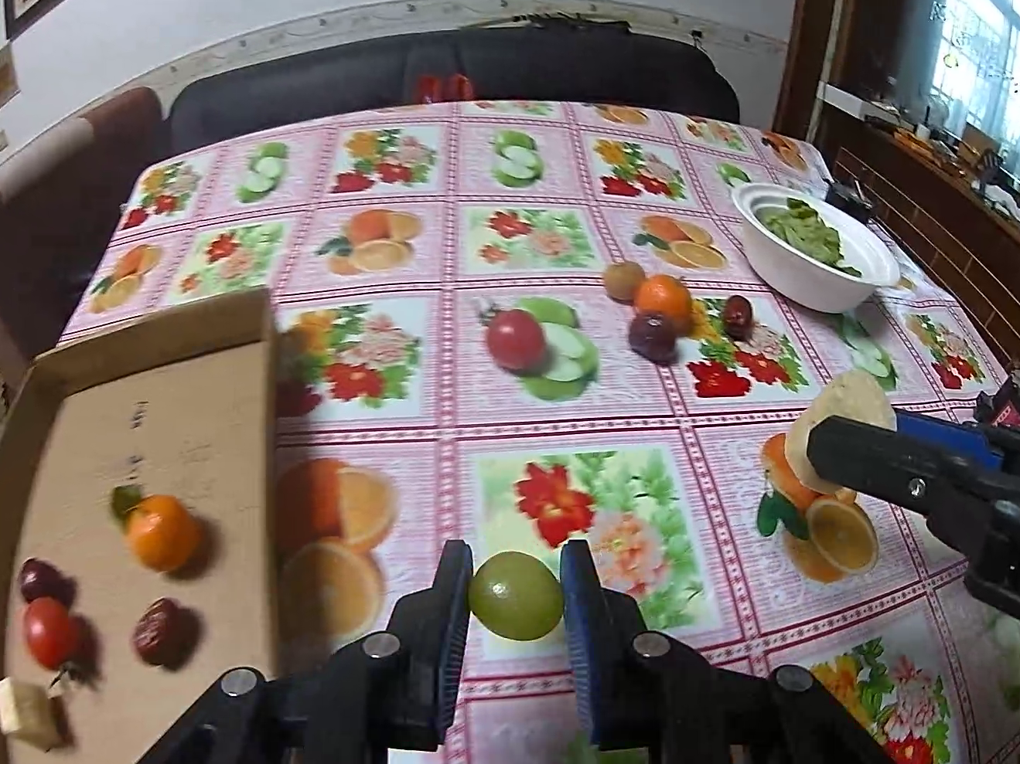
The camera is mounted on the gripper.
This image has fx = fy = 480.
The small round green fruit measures one inch across.
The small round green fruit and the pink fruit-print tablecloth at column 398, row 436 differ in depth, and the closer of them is the small round green fruit.
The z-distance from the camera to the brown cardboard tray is nine inches.
